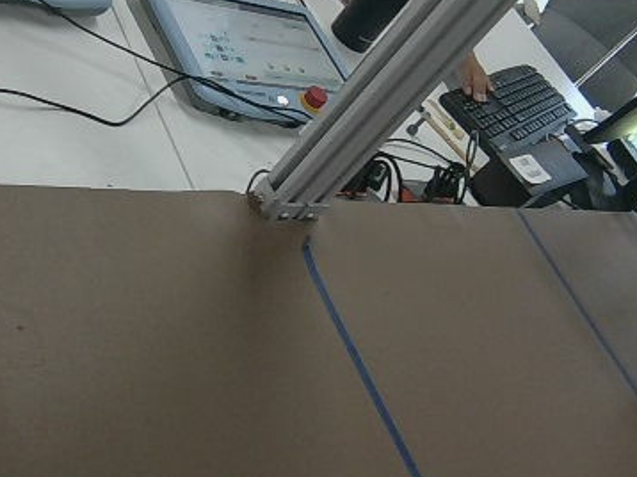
- What depth would a depth sensor at the camera report for the point at column 285, row 34 in inches? Just the number.
= 44.7
- Tell me the distance between the camera and the point at column 162, row 347. I need it in inches. Just the number.
= 22.6
- What distance is the point at column 258, row 269 from the camera at in inches? Just the number.
= 26.9
- depth check: the point at column 479, row 403 vs the point at column 125, row 79, which is farther
= point at column 125, row 79
